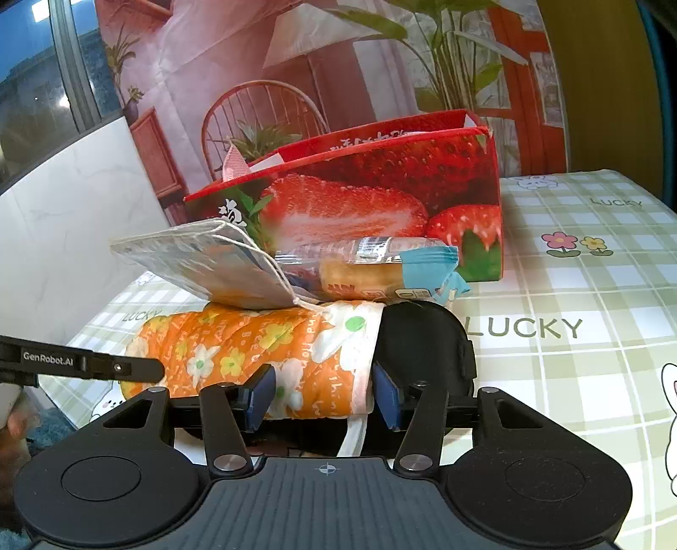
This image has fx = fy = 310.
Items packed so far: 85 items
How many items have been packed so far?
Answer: 85 items
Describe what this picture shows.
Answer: A black gripper points at a table holding an orange floral pouch, a black case, some packaged items and a red box with strawberries printed on it, with another gripper arm reaching in from the left.
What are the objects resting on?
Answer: They are on a table covered with a pale green and white checked cloth.
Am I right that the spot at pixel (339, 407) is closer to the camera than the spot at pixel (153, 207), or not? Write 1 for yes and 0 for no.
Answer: 1
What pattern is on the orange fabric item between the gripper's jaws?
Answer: It has a print of white and yellow flowers.
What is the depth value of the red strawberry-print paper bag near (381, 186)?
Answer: 236 mm.
